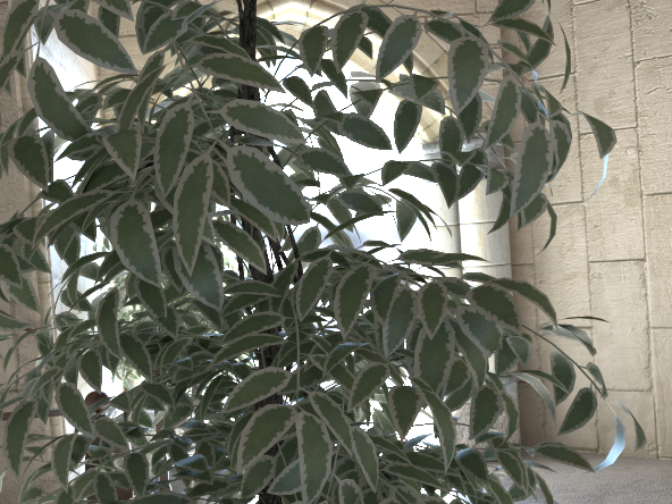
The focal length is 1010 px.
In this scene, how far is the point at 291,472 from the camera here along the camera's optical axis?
2.55ft

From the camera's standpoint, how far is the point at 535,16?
5555mm

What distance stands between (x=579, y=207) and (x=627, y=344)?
766 millimetres

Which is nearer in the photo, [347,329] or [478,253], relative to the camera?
[347,329]

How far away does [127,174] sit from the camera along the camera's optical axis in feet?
2.24

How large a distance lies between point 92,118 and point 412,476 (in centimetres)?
45

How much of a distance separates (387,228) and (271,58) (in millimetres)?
6262

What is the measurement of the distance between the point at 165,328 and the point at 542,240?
4.91 meters

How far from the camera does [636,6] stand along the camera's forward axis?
521 centimetres

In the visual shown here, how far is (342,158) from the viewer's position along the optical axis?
1156 mm

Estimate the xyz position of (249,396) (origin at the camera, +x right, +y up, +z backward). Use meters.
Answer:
(-0.06, -0.11, -0.74)

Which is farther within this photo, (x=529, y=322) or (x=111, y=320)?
(x=529, y=322)

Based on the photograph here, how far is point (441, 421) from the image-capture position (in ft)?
2.29

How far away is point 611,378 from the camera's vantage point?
211 inches

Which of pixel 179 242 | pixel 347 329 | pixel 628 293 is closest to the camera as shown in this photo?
pixel 179 242

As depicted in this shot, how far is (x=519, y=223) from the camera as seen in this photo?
3.15 ft

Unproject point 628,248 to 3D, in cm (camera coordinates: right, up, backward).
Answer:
(151, 2, -529)

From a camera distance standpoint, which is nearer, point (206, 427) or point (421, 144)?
point (206, 427)

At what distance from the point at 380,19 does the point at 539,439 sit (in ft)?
16.4

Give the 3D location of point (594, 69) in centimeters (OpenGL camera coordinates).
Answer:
(134, 94, -536)

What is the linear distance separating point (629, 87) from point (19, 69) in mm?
4683

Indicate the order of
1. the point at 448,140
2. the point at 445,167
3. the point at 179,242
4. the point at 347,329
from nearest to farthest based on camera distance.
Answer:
the point at 179,242
the point at 347,329
the point at 445,167
the point at 448,140

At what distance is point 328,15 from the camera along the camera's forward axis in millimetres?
5347
